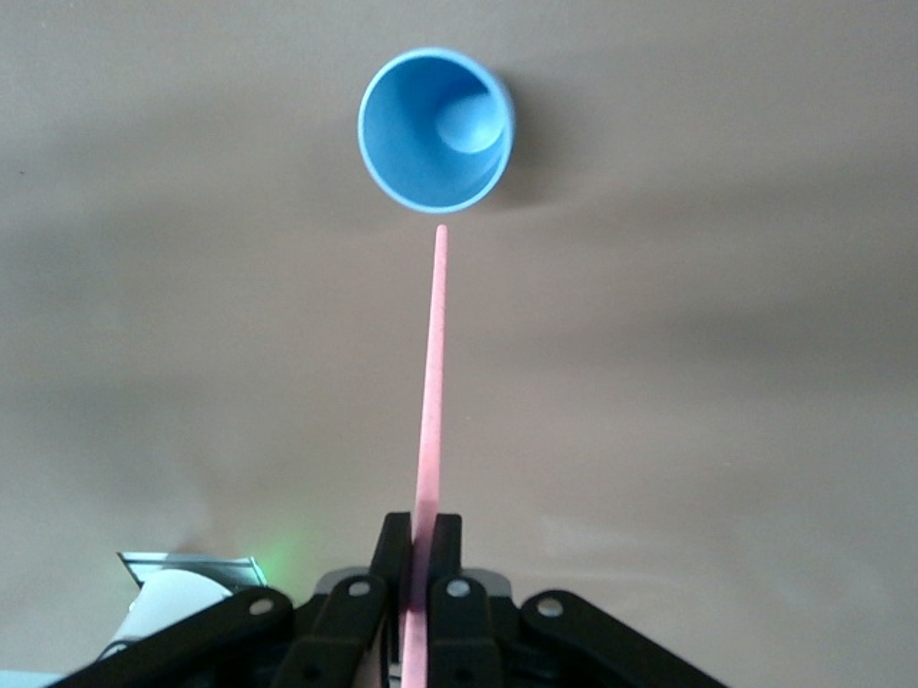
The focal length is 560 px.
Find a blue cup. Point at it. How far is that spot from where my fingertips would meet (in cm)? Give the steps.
Where the fingertips would meet: pixel (426, 548), depth ≈ 16.4 cm
Blue cup: pixel (435, 122), depth ≈ 37.4 cm
Forward = object depth - fingertip depth = 37.4 - 16.4 = 21.0 cm
Right of the fingertips ≈ -0.8 cm
Down from the fingertips ≈ -21.1 cm
Straight-line distance = √(forward² + right² + down²) = √(21.0² + (-0.8)² + (-21.1)²) = 29.8 cm
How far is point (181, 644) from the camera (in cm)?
9.8
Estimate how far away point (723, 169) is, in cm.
35.6
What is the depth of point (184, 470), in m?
0.590
